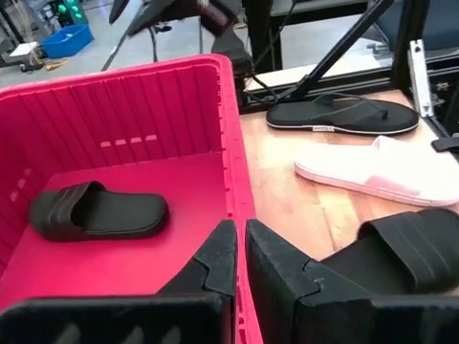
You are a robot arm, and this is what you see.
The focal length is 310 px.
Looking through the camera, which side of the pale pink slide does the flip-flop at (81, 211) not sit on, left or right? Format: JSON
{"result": "right"}
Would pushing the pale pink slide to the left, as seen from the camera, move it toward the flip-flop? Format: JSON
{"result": "yes"}
